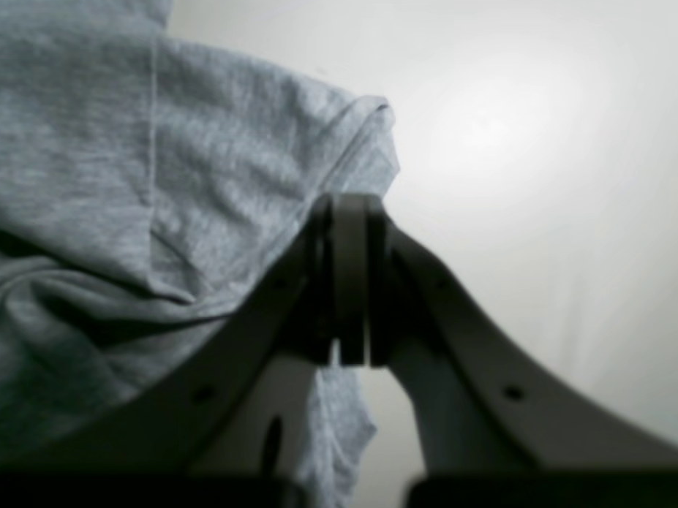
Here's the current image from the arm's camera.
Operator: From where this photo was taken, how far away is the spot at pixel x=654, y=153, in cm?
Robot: Maybe 27.6 centimeters.
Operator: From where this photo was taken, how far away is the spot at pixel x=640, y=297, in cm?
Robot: Maybe 27.6 centimeters.
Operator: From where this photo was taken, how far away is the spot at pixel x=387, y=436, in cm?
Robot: Maybe 22.9 centimeters.
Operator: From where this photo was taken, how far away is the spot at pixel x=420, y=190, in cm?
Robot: Maybe 23.4 centimeters.
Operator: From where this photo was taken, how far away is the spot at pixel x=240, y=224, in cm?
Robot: Maybe 20.4 centimeters.
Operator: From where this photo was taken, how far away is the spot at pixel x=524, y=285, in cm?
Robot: Maybe 25.1 centimeters.
